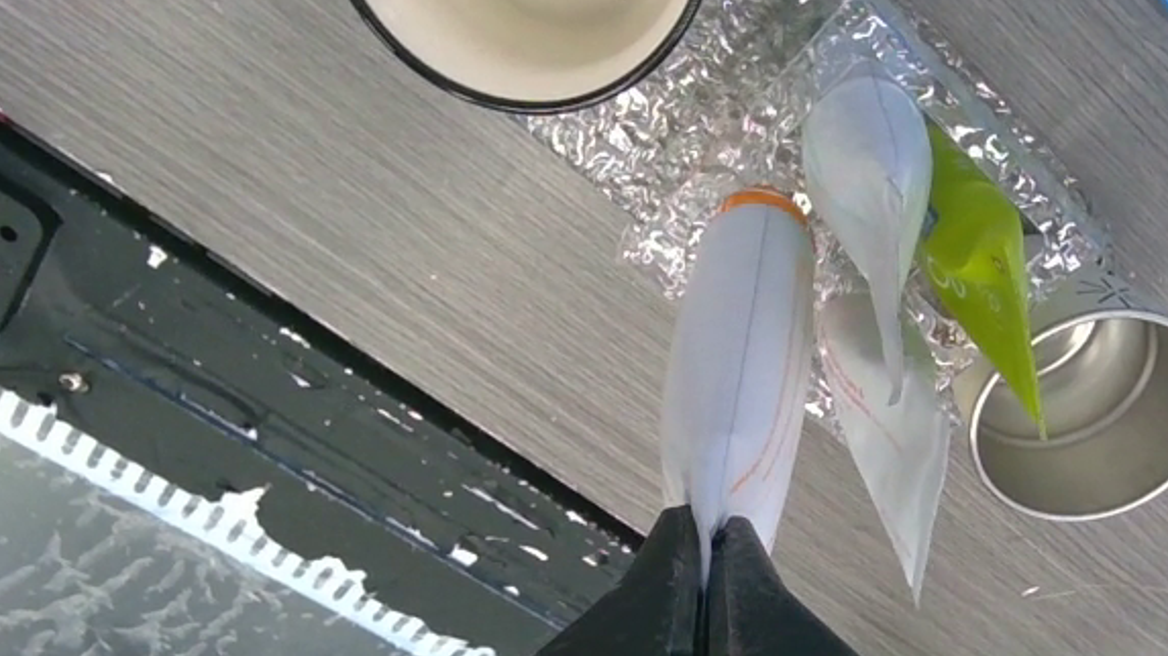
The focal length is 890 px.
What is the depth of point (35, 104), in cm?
31.0
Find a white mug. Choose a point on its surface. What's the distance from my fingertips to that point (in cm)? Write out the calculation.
Where the fingertips would meet: at (701, 526), depth ≈ 14.9 cm
White mug: at (569, 19), depth ≈ 28.9 cm
Forward = object depth - fingertip depth = 28.9 - 14.9 = 14.0 cm
Right of the fingertips ≈ -4.6 cm
Down from the fingertips ≈ -15.0 cm
Straight-line distance = √(forward² + right² + down²) = √(14.0² + (-4.6)² + (-15.0)²) = 21.0 cm
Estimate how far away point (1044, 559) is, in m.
0.418
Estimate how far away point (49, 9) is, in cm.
29.3
